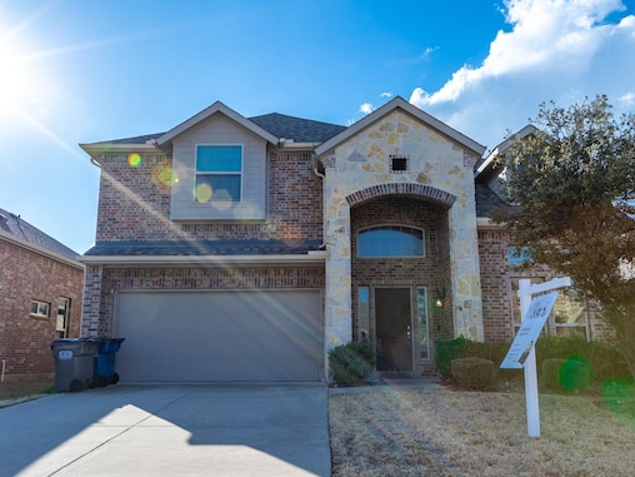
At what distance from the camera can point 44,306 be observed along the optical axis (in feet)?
50.2

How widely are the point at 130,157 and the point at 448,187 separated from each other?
25.4 ft

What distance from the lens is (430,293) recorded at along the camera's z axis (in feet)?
41.1

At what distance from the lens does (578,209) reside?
8335 mm

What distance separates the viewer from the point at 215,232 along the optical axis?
1260cm

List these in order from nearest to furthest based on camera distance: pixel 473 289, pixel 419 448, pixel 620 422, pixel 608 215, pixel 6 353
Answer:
pixel 419 448
pixel 620 422
pixel 608 215
pixel 473 289
pixel 6 353

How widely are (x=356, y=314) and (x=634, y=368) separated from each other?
19.1 ft

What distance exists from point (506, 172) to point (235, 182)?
629 cm

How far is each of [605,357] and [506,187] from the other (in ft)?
12.3

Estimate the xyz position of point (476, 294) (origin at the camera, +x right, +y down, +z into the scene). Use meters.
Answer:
(3.34, 1.18, 11.04)

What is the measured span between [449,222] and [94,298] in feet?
26.8

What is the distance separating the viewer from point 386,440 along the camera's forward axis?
5.98 m

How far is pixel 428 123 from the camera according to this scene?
11.9 metres

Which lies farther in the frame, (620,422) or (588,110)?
(588,110)

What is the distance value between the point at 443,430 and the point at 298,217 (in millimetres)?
7220

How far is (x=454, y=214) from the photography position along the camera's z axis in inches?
454

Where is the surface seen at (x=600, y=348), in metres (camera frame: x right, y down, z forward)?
(5.39, 2.10, 10.00)

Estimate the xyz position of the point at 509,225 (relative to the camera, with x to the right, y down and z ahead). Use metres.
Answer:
(3.35, -0.22, 9.21)

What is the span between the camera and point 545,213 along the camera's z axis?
8.53 meters

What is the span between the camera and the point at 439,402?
7909 millimetres

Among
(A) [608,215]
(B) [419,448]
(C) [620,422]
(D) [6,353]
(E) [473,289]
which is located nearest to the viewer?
(B) [419,448]

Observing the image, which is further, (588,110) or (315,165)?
(315,165)
